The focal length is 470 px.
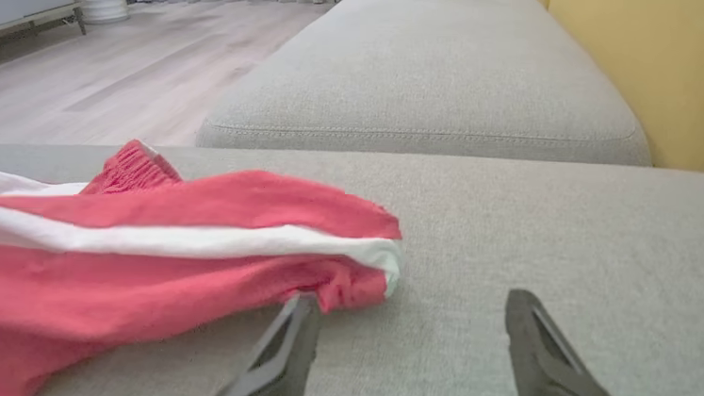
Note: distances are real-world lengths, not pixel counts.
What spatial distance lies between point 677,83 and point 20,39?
3.33 m

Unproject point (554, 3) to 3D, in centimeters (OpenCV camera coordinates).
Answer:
(54.5, -52.2, 127.2)

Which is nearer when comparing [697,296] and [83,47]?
[697,296]

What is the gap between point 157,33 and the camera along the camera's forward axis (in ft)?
9.31

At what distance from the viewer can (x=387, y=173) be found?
13.41 inches

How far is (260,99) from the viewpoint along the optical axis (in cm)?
59.9

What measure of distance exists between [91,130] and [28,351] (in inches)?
61.82

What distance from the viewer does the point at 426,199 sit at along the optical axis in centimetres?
29.8

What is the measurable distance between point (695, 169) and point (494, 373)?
46.6 centimetres

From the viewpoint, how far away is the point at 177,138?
1.48 metres

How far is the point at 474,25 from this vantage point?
0.83 meters

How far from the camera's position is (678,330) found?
0.608 ft

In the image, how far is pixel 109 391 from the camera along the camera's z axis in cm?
17.8

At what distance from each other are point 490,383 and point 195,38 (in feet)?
9.21

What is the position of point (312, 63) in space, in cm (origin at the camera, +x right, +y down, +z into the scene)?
(-5.1, -17.8, 67.0)

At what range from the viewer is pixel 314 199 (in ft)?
0.65

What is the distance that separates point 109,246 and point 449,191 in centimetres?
20.0

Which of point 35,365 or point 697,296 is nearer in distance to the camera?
point 35,365

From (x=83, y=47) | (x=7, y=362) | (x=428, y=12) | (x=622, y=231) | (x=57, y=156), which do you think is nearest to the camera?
(x=7, y=362)

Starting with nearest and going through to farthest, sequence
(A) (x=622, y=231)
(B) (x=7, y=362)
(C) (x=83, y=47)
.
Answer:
1. (B) (x=7, y=362)
2. (A) (x=622, y=231)
3. (C) (x=83, y=47)

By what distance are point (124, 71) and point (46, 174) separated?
79.51 inches

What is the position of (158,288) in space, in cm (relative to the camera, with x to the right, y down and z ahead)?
(-7.3, 3.5, 18.2)

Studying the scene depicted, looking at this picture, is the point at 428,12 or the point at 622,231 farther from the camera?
the point at 428,12
